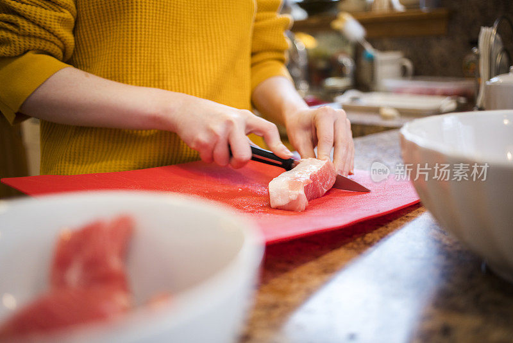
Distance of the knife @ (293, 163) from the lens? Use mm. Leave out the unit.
918

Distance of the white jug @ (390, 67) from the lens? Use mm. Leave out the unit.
2086

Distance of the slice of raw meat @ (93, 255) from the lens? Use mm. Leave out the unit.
555

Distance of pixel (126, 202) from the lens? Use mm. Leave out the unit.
574

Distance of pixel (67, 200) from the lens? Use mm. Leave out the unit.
572

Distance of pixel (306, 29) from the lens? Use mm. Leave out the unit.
2553

